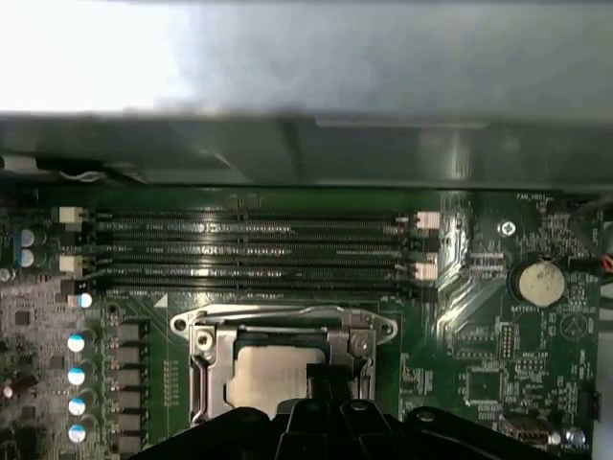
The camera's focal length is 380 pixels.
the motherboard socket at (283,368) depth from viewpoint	17 centimetres
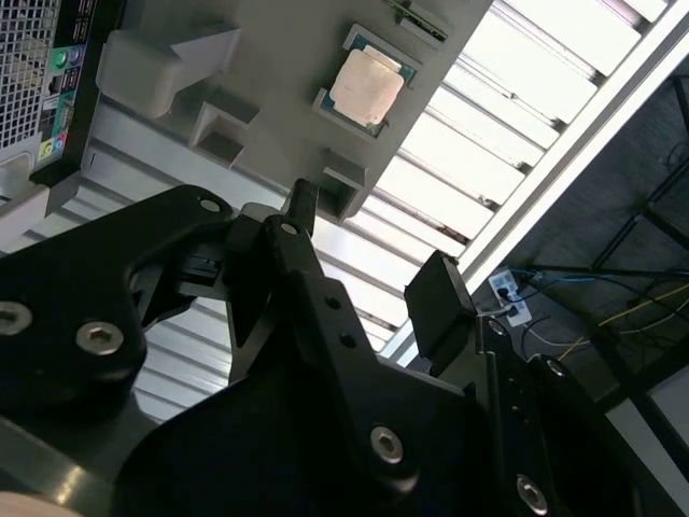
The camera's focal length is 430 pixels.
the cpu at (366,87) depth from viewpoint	30 centimetres
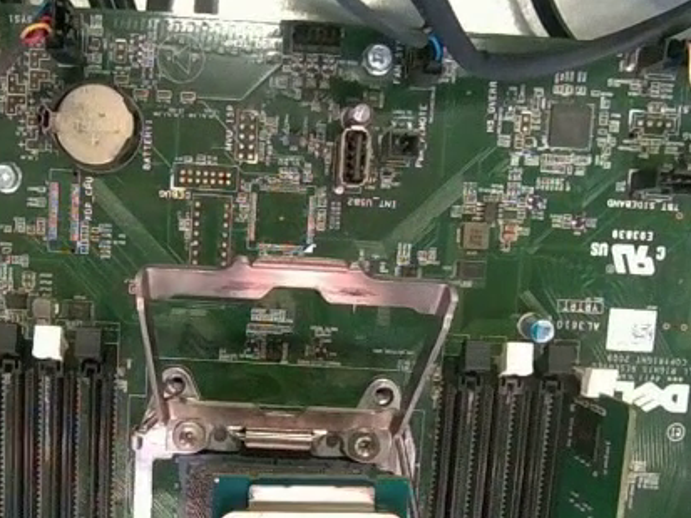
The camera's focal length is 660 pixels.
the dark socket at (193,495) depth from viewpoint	17 centimetres
